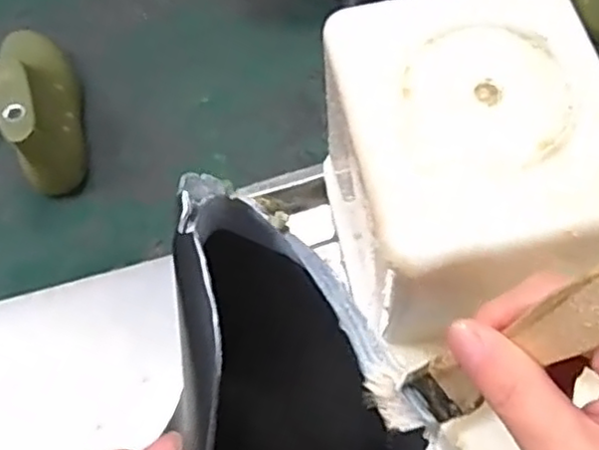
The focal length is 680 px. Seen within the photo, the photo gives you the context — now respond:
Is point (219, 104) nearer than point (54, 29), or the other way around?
point (219, 104)

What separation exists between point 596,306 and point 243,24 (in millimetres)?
549

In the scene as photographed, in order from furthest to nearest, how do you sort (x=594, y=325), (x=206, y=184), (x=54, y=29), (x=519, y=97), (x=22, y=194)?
1. (x=54, y=29)
2. (x=22, y=194)
3. (x=519, y=97)
4. (x=206, y=184)
5. (x=594, y=325)

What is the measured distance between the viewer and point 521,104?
12.20 inches

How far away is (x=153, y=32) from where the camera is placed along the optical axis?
2.201 feet

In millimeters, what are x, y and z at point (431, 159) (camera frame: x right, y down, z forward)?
(60, -30, 304)

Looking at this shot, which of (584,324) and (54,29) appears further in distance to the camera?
(54,29)

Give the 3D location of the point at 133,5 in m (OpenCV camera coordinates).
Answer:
(-0.165, -0.220, 0.693)

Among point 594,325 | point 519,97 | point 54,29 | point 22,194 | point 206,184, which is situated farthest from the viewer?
point 54,29

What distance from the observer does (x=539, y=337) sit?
0.196 metres

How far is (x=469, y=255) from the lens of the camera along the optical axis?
0.283 metres

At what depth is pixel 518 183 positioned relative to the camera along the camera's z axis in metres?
0.295

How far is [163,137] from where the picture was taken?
599 millimetres

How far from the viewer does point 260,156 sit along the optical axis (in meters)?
0.589

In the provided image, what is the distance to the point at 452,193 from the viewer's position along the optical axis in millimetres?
297

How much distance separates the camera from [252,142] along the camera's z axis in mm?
594

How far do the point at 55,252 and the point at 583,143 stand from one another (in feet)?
1.386

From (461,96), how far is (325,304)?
0.120m

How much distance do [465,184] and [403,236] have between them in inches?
1.50

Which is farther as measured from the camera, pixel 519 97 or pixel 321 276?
pixel 519 97

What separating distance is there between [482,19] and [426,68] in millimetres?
42

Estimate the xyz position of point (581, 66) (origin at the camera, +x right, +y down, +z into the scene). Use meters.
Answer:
(0.135, -0.076, 0.314)

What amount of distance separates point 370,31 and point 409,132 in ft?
0.200
